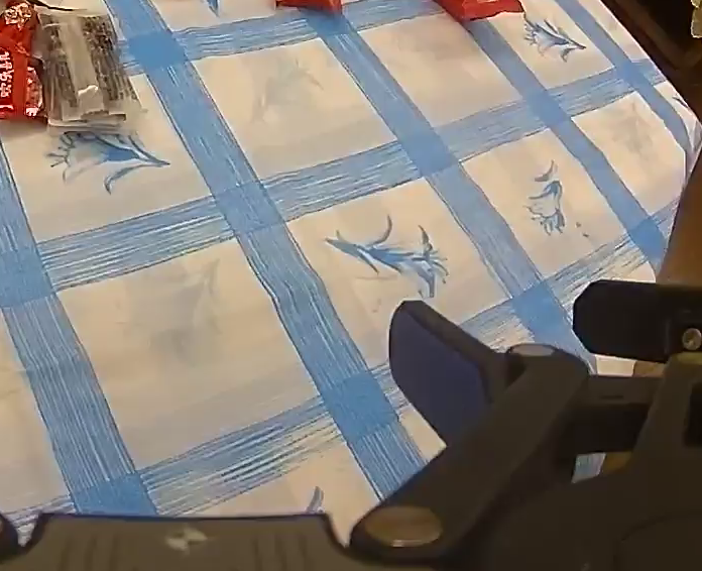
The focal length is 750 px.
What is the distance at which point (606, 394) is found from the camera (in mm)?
99

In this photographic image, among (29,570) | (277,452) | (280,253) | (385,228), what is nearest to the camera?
(29,570)

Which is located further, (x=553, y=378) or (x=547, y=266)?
(x=547, y=266)

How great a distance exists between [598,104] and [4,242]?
16.29 inches

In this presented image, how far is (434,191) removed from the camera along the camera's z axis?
42.2 cm

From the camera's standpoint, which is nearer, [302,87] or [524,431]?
[524,431]

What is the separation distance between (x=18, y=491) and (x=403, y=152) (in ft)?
0.90

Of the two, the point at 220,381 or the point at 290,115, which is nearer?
the point at 220,381

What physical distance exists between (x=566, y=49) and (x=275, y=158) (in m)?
0.28

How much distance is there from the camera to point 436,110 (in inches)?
17.94

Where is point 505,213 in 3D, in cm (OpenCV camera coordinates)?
(9.1, -3.9, 43.2)

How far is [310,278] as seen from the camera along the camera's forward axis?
1.194ft

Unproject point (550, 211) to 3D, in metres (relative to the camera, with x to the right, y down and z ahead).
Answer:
(0.122, -0.041, 0.447)

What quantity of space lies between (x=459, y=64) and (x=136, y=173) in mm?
240

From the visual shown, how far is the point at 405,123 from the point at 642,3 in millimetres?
2019

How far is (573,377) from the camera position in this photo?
0.311 ft

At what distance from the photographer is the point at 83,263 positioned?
32.5cm

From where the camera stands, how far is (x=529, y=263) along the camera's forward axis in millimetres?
419

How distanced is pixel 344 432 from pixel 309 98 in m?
0.20

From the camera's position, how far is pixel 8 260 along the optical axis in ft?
1.02

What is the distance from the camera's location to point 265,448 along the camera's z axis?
0.32 metres

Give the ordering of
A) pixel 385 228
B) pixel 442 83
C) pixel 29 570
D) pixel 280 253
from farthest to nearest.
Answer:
pixel 442 83 → pixel 385 228 → pixel 280 253 → pixel 29 570

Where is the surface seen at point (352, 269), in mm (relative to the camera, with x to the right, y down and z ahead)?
(1, -8, 376)
